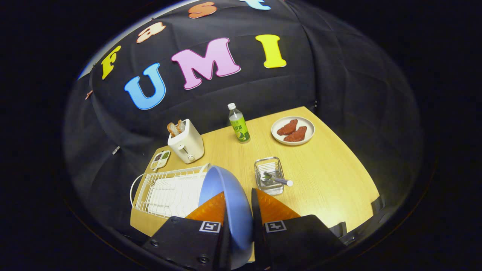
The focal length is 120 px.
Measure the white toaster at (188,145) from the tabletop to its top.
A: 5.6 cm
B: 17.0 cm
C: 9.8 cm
B: 17.0 cm
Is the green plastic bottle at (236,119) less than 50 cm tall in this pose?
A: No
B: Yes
B: Yes
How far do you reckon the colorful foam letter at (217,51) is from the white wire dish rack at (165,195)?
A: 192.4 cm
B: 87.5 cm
B: 87.5 cm
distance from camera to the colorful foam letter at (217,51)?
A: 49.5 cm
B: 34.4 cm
A: 49.5 cm
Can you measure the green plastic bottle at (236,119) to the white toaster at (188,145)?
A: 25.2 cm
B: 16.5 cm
A: 25.2 cm
